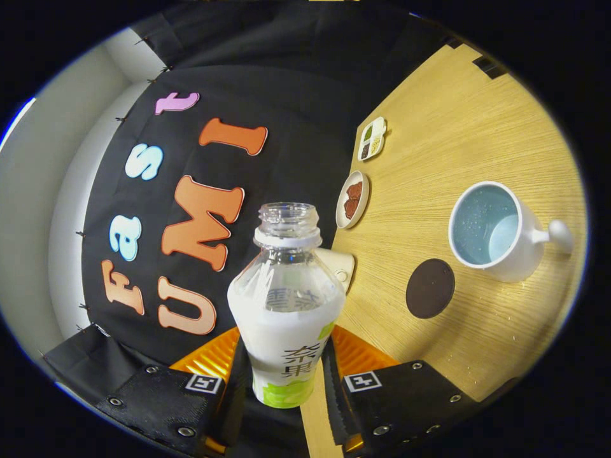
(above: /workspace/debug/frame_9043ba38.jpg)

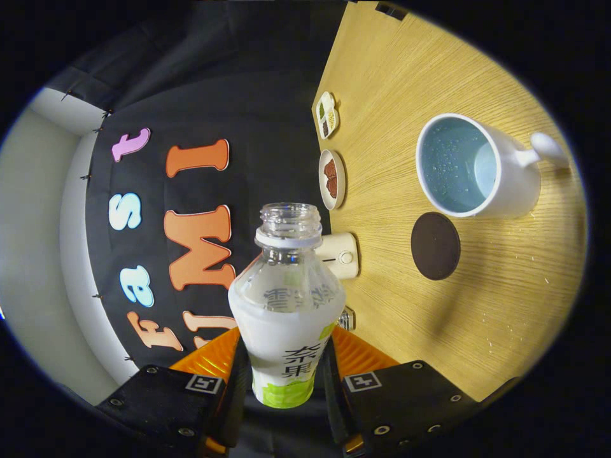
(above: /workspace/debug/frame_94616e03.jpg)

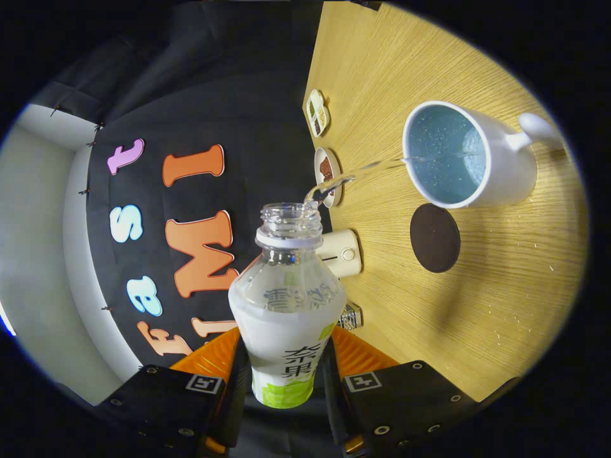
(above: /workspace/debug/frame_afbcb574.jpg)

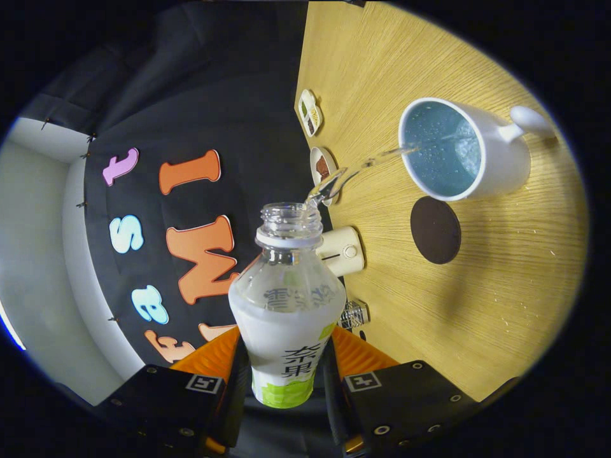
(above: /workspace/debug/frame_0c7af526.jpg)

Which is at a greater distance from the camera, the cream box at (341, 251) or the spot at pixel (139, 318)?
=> The spot at pixel (139, 318).
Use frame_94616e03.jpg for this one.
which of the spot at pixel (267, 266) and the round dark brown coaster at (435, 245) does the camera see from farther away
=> The round dark brown coaster at (435, 245).
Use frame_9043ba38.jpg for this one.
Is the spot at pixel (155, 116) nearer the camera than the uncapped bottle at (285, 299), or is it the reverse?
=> The uncapped bottle at (285, 299).
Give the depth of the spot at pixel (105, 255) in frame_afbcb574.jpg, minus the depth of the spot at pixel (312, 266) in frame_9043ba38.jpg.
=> 61.8 centimeters.
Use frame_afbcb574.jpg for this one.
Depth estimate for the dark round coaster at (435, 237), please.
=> 23.2 centimeters.
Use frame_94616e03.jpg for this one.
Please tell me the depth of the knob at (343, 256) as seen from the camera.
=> 46.3 centimeters.
